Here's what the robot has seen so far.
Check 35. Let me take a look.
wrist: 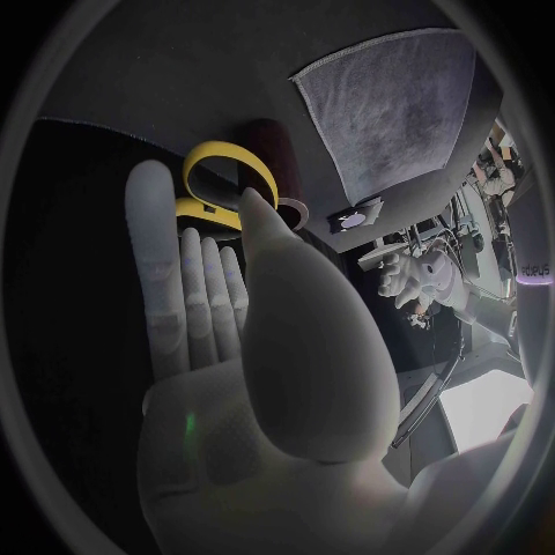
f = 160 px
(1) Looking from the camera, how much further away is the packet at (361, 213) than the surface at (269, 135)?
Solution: Depth difference is 0.264 m.
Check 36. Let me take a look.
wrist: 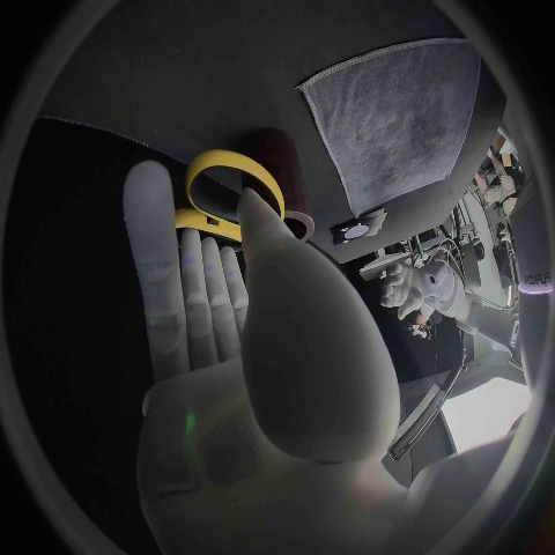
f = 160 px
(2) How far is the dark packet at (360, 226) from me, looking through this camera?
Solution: Close to 0.428 m.
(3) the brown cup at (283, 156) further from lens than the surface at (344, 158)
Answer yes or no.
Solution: no
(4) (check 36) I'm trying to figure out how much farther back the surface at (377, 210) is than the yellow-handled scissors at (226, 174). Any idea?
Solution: I'd say 0.153 m.
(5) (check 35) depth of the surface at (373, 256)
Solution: That's 1.520 m.
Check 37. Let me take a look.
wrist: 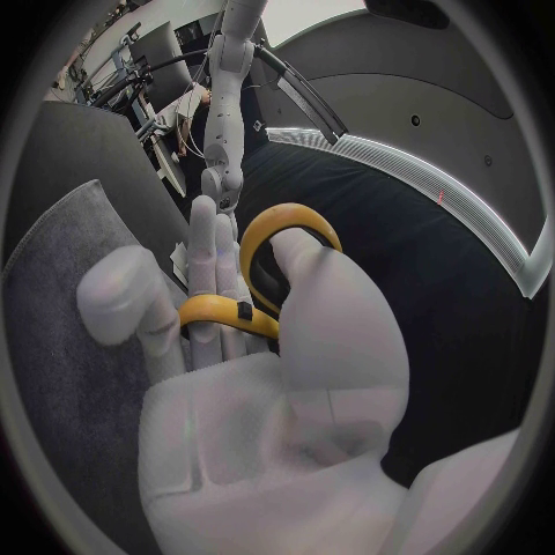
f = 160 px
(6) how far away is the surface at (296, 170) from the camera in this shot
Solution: About 1.693 m.
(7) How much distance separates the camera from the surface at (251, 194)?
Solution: Around 1.689 m.
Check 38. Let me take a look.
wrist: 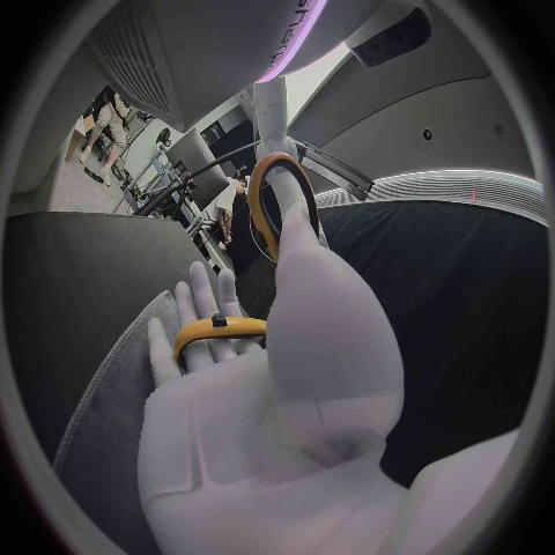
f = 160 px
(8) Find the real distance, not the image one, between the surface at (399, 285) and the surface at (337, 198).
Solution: Straight line: 1.552 m.
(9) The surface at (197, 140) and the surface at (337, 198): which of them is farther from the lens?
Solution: That would be the surface at (337, 198).
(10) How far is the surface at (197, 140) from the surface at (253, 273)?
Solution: That's roughly 1.819 m.
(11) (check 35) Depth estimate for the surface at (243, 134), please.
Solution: That's 0.173 m.
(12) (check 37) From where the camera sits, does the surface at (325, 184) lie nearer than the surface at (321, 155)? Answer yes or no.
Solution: yes
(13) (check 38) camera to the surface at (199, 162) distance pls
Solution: Depth: 1.126 m.
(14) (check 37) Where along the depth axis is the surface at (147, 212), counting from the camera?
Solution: The camera is 0.278 m from the surface at (147, 212).
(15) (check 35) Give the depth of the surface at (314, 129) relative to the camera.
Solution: 0.182 m.
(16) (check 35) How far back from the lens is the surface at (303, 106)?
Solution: That's 0.148 m.
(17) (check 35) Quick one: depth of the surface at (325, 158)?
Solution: 0.233 m or so.
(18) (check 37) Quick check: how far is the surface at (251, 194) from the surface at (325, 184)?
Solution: My estimate is 0.825 m.
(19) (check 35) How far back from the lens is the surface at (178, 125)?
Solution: 0.133 m or so.
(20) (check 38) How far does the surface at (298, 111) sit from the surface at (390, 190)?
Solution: Close to 1.222 m.
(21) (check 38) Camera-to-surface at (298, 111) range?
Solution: The surface at (298, 111) sits about 1.357 m away.
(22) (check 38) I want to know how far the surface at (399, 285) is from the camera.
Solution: It's roughly 0.869 m from the lens.
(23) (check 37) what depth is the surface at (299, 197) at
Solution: Estimated at 1.433 m.
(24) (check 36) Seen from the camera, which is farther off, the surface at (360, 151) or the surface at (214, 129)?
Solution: The surface at (360, 151) is more distant.
